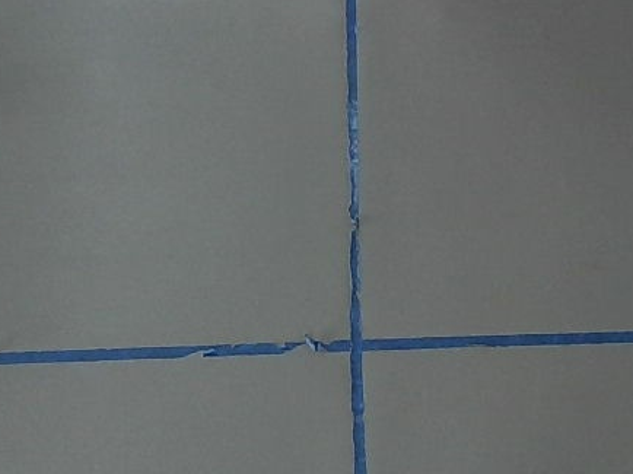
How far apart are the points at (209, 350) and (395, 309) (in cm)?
15.7
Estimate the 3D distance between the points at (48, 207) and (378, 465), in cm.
36.5
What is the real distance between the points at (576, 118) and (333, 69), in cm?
23.2
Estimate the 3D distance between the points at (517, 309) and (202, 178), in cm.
30.0
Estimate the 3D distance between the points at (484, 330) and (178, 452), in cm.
26.5
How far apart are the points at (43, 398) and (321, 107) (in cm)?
34.7
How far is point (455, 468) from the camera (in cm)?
79.8
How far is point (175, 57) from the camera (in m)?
0.943
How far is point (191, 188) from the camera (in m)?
0.887
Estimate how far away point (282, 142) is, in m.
0.914
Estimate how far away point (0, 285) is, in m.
0.844
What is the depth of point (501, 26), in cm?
97.2
